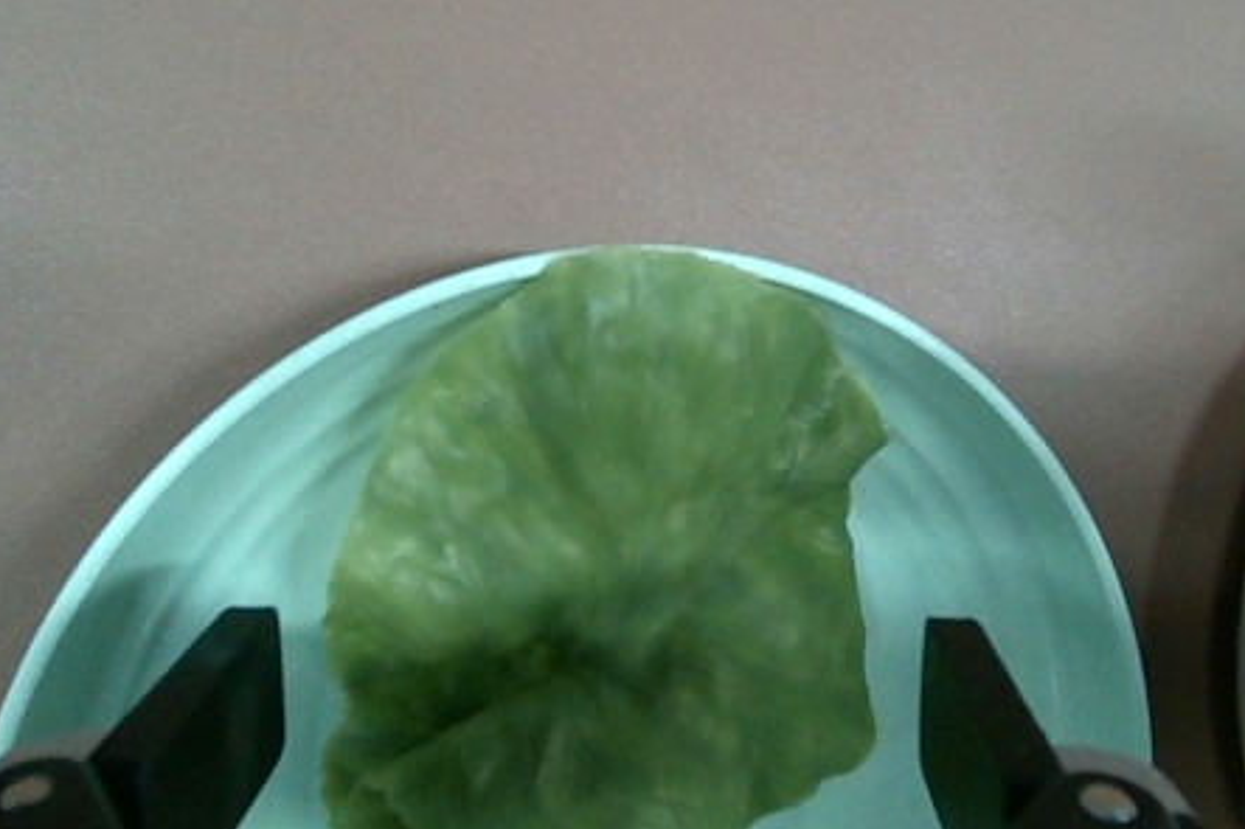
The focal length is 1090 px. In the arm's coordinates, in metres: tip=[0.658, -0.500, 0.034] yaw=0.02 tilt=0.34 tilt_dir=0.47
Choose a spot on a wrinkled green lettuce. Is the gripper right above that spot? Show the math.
Wrinkled green lettuce: at (597, 616)
Going straight down, the gripper lands at: (579, 638)
Error right in the image ≈ 0.003 m
Error up in the image ≈ 0.003 m
Image right, in the arm's axes = (cos(yaw), sin(yaw)) = (cos(0.02), sin(0.02)) = (1.000, 0.020)
Image up, in the arm's axes = (-sin(yaw), cos(yaw)) = (-0.020, 1.000)
Move = error right * image right + error up * image up = 0.003 * (1.000, 0.020) + 0.003 * (-0.020, 1.000) = (0.003, 0.003) m
New position = tip + move = (0.658, -0.500) + (0.003, 0.003) = (0.661, -0.497) m
Distance to move = sqrt(0.003^2 + 0.003^2) = 0.004 m
Lined up (within 0.02 m)? 0.004 < 0.02, so yes
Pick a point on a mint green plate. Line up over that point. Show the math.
Mint green plate: at (973, 524)
Going straight down, the gripper lands at: (579, 638)
Error right in the image ≈ 0.078 m
Error up in the image ≈ 0.012 m
Image right, in the arm's axes = (cos(yaw), sin(yaw)) = (cos(0.02), sin(0.02)) = (1.000, 0.020)
Image up, in the arm's axes = (-sin(yaw), cos(yaw)) = (-0.020, 1.000)
Move = error right * image right + error up * image up = 0.078 * (1.000, 0.020) + 0.012 * (-0.020, 1.000) = (0.078, 0.014) m
New position = tip + move = (0.658, -0.500) + (0.078, 0.014) = (0.736, -0.486) m
Distance to move = sqrt(0.078^2 + 0.014^2) = 0.079 m
Lined up already (within 0.02 m)? 0.079 >= 0.02, so no
